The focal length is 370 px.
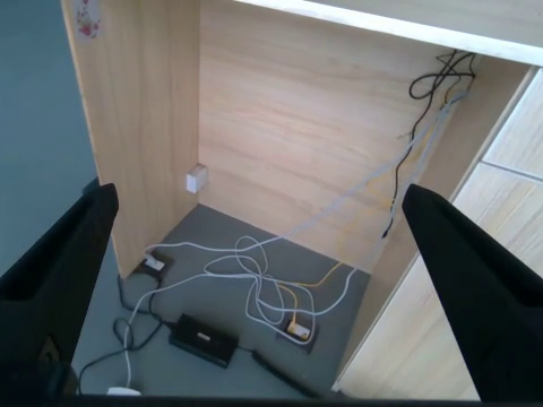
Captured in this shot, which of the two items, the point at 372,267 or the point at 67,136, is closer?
the point at 372,267

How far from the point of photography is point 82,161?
1.65 meters

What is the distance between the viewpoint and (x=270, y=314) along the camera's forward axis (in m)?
1.23

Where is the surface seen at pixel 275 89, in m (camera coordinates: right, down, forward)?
(0.009, -0.345, 1.130)

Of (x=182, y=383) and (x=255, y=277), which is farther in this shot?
(x=255, y=277)

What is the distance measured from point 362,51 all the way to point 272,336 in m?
0.88

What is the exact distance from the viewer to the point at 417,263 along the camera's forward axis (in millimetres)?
712

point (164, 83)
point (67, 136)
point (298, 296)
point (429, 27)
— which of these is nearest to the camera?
point (429, 27)

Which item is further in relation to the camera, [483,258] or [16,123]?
[16,123]

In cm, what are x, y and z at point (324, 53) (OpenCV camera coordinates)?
(14.0, -40.7, 102.4)

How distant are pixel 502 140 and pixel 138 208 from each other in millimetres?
942

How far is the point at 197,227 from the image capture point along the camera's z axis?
56.93 inches

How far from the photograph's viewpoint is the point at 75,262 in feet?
0.28

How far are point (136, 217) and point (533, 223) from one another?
98.0 cm

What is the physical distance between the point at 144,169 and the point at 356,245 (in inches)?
31.15

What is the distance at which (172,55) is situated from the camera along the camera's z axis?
983 millimetres

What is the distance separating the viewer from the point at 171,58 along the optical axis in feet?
3.22

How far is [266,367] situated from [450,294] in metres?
1.11

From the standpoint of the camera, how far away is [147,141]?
1.03 meters

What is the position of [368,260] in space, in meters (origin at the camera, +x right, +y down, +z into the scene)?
(0.350, 0.210, 1.393)

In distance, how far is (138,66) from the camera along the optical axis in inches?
34.06

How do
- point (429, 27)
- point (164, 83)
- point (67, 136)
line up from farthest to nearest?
point (67, 136) → point (164, 83) → point (429, 27)

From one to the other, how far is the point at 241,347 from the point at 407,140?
31.13 inches
